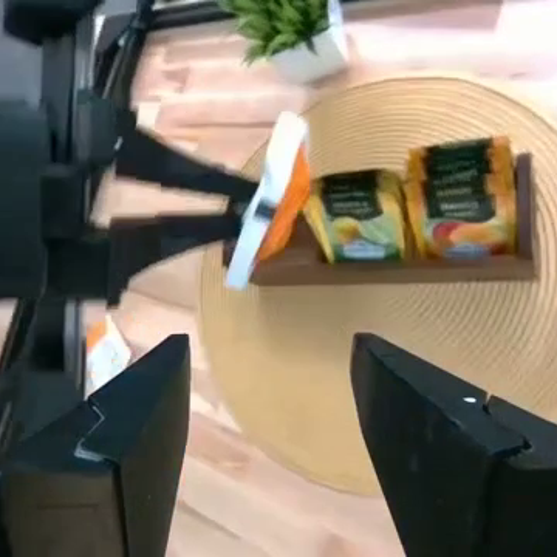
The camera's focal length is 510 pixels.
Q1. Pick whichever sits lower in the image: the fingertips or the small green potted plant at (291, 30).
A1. The fingertips

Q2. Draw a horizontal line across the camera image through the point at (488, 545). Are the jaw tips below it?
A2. No

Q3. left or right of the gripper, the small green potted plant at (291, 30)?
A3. Right

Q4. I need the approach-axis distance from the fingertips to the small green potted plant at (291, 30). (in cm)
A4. 38.2 centimeters

